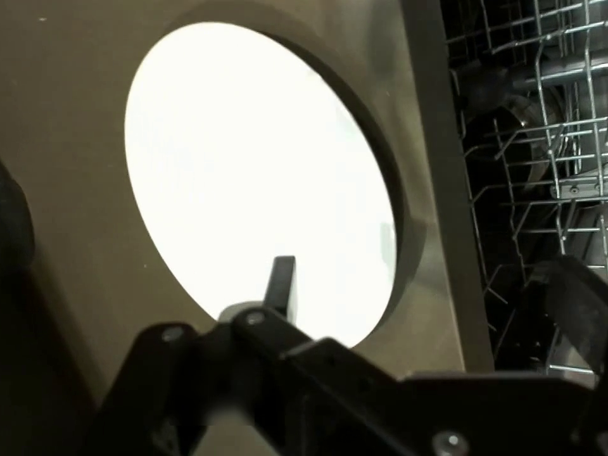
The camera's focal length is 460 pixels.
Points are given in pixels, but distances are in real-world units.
[request] Next, the distance between the point at <517, 344> and the point at <435, 323>. Tell me briefly.
[reply] Best guess: 27.9 centimetres.
[request] Tell me the distance between the point at <280, 113> and the point at <202, 198>. Tell me briefly.
[reply] approx 9.1 centimetres
[request] Which would the camera see as farther away: the point at <435, 323> or the point at <513, 380>? Tell me briefly.
[reply] the point at <435, 323>
[request] Which is closer to where the photo was taken from, the point at <242, 179> or the point at <517, 344>? Tell me briefly.
[reply] It looks like the point at <242, 179> is nearer.
[request] which is nearer, the point at <202, 198> or the point at <280, 113>
Tell me briefly.
[reply] The point at <280, 113> sits closer.
[request] So how far away from us is the point at <200, 158> in this picture? Tell me briefly.
[reply] That's 28.6 centimetres.
